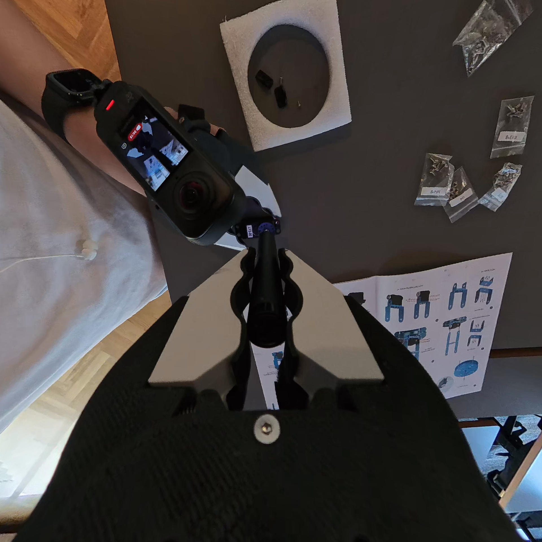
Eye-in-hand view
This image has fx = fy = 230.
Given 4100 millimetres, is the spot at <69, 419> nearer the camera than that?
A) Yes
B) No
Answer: A)
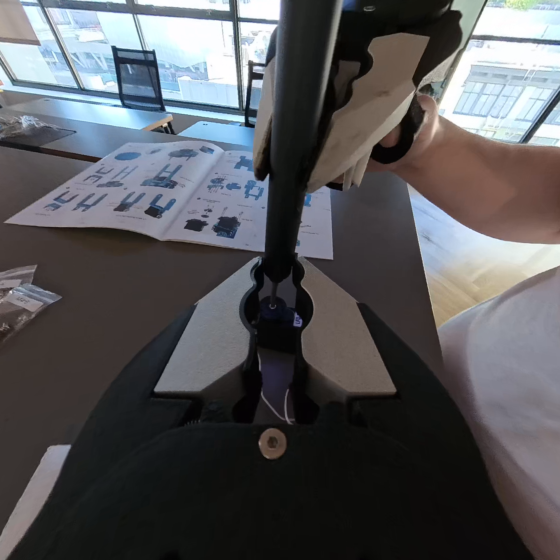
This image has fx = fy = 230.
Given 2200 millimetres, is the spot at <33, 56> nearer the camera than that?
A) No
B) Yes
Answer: A)
